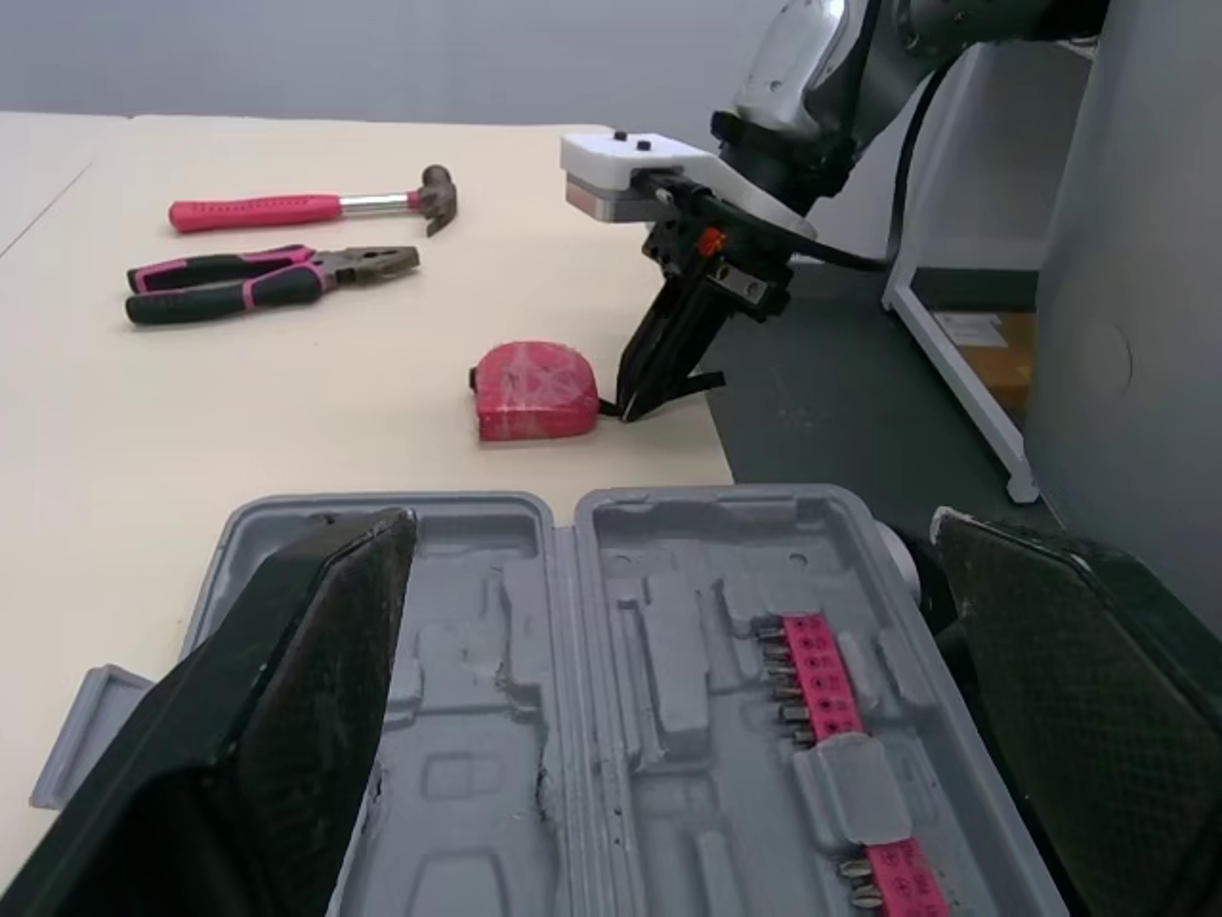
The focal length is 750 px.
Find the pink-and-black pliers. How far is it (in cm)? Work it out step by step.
Pixel: (201, 287)
Endpoints: (128, 298), (418, 257)
Size in the image = √((418 − 128)² + (298 − 257)²) = 293 px
Physical size ≈ 15.1 cm
Distance = focal length × physical size ÷ size in the image = 750 × 15.1 ÷ 293 = 38.7 cm
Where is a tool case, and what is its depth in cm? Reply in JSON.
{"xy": [587, 755], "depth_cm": 21.9}
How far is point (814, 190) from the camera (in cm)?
32.7
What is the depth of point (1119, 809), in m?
0.07
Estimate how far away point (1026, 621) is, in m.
0.08
